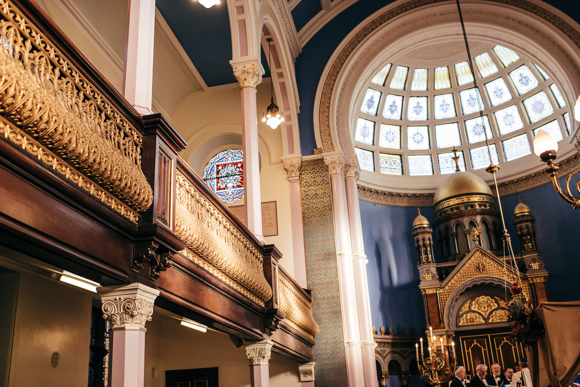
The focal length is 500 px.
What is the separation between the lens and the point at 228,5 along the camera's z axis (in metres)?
8.99

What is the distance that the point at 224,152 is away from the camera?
14.7 m

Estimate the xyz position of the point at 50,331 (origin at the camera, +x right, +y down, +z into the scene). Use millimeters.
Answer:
(-3511, 2034, 7395)

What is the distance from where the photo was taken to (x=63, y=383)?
24.4ft

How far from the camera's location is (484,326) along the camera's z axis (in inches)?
582

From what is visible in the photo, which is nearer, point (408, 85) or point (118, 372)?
point (118, 372)

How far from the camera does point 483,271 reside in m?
15.1

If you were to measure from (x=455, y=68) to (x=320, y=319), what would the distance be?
11497 mm

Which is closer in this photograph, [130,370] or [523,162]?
[130,370]

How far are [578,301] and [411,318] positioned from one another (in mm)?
12298

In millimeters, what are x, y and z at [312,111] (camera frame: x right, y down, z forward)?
(599, -2210, 13625)

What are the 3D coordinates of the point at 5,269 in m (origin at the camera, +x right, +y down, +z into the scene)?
(-3.88, 1.04, 6.88)

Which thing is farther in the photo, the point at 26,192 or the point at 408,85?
the point at 408,85

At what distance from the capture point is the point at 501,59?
702 inches

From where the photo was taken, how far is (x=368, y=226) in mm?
17078

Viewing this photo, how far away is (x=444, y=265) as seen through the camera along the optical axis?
1612cm

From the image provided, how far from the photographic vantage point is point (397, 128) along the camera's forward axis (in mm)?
19141

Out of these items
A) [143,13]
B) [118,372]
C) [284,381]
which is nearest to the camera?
[118,372]

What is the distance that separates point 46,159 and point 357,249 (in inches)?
407

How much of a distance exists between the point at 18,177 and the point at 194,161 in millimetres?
11558

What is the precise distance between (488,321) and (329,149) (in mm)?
7105

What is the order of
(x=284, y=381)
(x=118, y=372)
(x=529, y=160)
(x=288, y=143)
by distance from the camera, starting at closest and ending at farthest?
(x=118, y=372) → (x=284, y=381) → (x=288, y=143) → (x=529, y=160)

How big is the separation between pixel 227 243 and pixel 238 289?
0.67m
